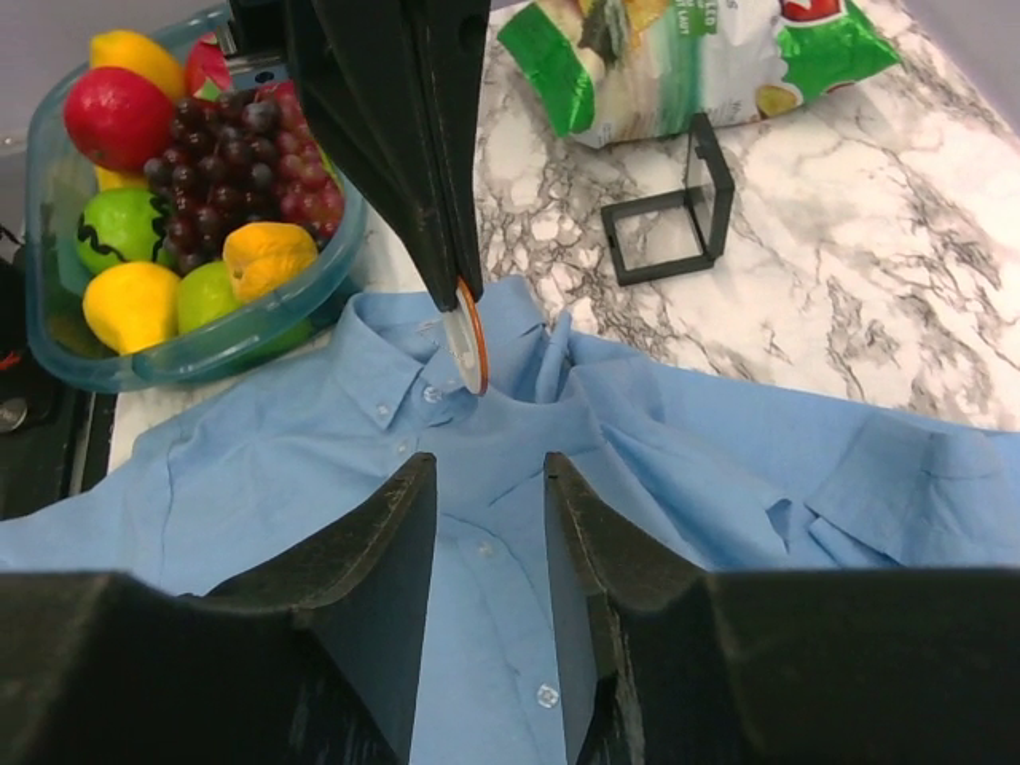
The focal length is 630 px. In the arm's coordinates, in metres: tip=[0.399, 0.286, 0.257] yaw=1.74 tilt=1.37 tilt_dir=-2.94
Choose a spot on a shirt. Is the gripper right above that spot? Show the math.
Shirt: pixel (741, 474)
Where the gripper would land: (564, 614)
Gap right in the image ≈ 0.092 m
Gap up in the image ≈ 0.049 m
Image right, in the arm's axes = (cos(yaw), sin(yaw)) = (cos(1.74), sin(1.74)) = (-0.168, 0.986)
Image up, in the arm's axes = (-sin(yaw), cos(yaw)) = (-0.986, -0.168)
Move = gap right * image right + gap up * image up = 0.092 * (-0.168, 0.986) + 0.049 * (-0.986, -0.168) = (-0.064, 0.082) m
Goal = tip + move = (0.399, 0.286) + (-0.064, 0.082) = (0.335, 0.368) m
Distance to move = sqrt((-0.064)^2 + 0.082^2) = 0.104 m
Lined up (within 0.02 m)? 0.104 >= 0.02, so no
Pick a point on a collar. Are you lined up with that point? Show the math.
Collar: pixel (388, 343)
Where the gripper would land: (564, 614)
Gap right in the image ≈ -0.107 m
Gap up in the image ≈ 0.169 m
Image right, in the arm's axes = (cos(yaw), sin(yaw)) = (cos(1.74), sin(1.74)) = (-0.168, 0.986)
Image up, in the arm's axes = (-sin(yaw), cos(yaw)) = (-0.986, -0.168)
Move = gap right * image right + gap up * image up = -0.107 * (-0.168, 0.986) + 0.169 * (-0.986, -0.168) = (-0.149, -0.134) m
Goal = tip + move = (0.399, 0.286) + (-0.149, -0.134) = (0.250, 0.152) m
Distance to move = sqrt((-0.149)^2 + (-0.134)^2) = 0.200 m
Lined up (within 0.02 m)? 0.200 >= 0.02, so no
